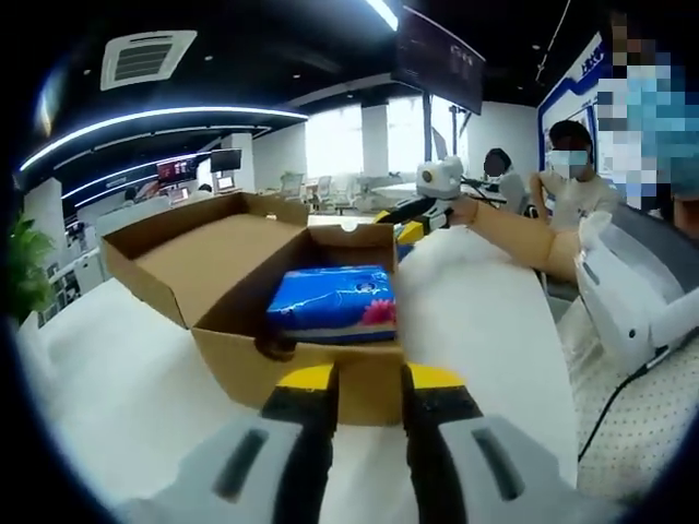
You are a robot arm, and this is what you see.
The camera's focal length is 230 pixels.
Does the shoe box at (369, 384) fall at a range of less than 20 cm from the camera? Yep
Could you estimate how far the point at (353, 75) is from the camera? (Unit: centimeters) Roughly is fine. 304 cm
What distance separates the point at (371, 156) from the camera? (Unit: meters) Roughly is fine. 4.38 m
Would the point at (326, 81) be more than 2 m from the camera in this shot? Yep
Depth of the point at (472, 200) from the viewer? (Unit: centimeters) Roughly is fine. 41 cm
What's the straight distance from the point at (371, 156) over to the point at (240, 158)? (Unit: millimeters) 2596 mm
